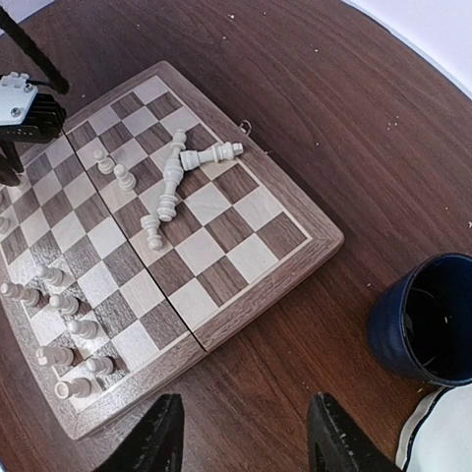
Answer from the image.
Question: How far left/right, up/down and in/out from the fingertips is the small pawn at pixel (104,162)?
Answer: 13.1 cm to the left, 3.0 cm up, 23.5 cm forward

Question: How far from the camera would you say the dark blue mug is?
Answer: 24.6 cm

Question: Is the board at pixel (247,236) within 1.2 cm of the gripper's line of approach? Write 1 for yes and 0 for no.
Answer: 0

Question: If the gripper moves 40 cm in the direction it points, is it still short of the board, or not? Write 1 for yes and 0 for no.
Answer: 0

